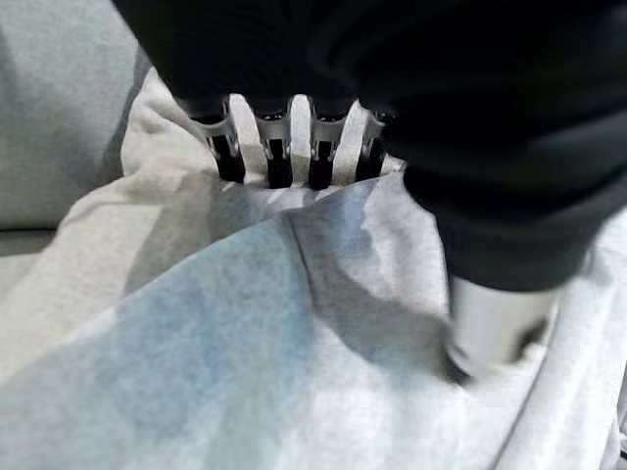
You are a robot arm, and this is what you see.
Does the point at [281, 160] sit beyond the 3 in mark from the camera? yes
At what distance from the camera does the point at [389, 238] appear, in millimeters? about 122 mm
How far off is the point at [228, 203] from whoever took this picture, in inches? about 5.5 in
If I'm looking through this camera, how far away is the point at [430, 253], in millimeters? about 116 mm
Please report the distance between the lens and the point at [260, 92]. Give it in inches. about 3.1 in
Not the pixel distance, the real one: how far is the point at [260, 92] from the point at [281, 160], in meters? about 0.061 m
